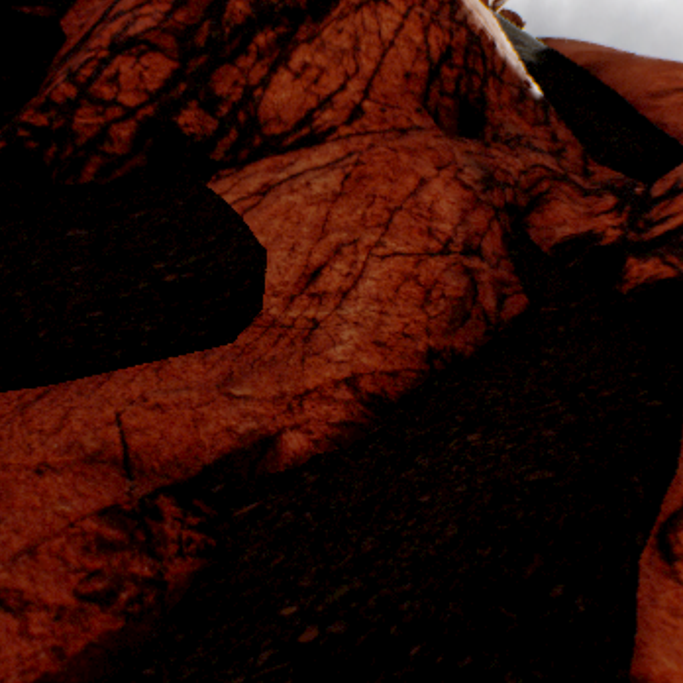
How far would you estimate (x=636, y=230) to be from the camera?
18.7 feet

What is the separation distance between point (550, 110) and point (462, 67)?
112cm

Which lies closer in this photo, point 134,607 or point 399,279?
point 134,607

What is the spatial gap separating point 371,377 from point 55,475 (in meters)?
2.18

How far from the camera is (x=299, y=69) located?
6453 millimetres

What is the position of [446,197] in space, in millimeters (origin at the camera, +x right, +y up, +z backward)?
(884, 1229, -5517)

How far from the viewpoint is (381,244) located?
5.21m

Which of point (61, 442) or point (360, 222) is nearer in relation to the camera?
point (61, 442)

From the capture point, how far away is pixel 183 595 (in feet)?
12.2

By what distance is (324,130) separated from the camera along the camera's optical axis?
621 cm

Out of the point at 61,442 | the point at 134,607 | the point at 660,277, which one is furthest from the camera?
the point at 660,277

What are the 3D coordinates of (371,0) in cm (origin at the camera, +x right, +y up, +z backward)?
(29, 344, -659)

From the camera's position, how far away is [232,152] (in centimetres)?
628

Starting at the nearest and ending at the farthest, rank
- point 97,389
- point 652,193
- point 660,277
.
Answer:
point 97,389
point 660,277
point 652,193

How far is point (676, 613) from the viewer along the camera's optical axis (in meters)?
3.68

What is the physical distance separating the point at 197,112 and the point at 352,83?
156 cm

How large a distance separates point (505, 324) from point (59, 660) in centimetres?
381

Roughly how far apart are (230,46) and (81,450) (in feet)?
14.7

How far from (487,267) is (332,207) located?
1.46 metres

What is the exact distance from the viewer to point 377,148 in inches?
236

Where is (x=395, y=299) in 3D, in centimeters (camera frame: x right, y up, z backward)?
(39, 31, -481)

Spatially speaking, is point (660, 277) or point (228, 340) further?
point (660, 277)

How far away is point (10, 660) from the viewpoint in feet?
10.5
